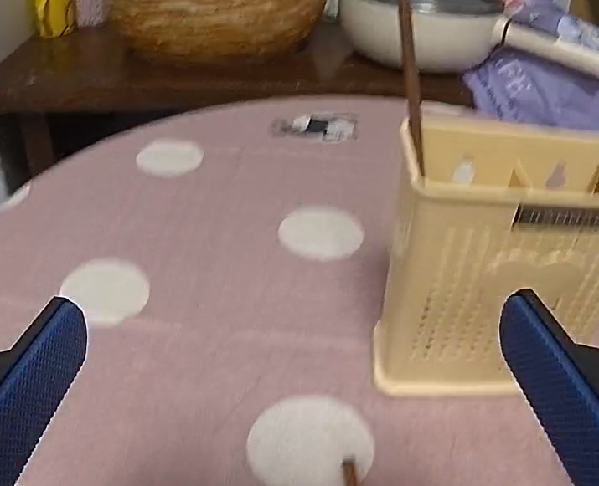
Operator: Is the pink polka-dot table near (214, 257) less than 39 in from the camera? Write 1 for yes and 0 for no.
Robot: 1
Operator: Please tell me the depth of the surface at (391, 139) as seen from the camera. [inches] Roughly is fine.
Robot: approximately 23 in
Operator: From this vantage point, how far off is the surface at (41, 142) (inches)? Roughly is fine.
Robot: approximately 29 in
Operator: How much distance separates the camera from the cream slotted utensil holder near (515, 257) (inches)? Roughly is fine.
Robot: approximately 9 in
